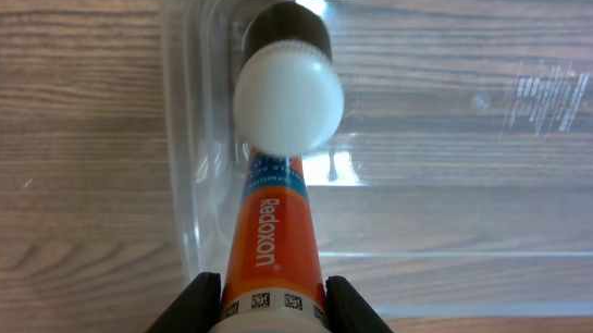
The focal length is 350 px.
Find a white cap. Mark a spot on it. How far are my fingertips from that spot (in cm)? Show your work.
Where the fingertips would meet: at (265, 291), depth ≈ 9.5 cm
White cap: at (287, 93), depth ≈ 8.7 cm
Ahead = object depth − fingertip depth = 8.7 − 9.5 = -0.8 cm
Right of the fingertips ≈ 0.5 cm
Down from the fingertips ≈ -5.2 cm
Straight-line distance = √(ahead² + right² + down²) = √((-0.8)² + 0.5² + (-5.2)²) = 5.3 cm
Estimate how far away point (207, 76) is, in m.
0.202
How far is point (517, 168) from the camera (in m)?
0.229
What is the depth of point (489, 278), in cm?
26.8
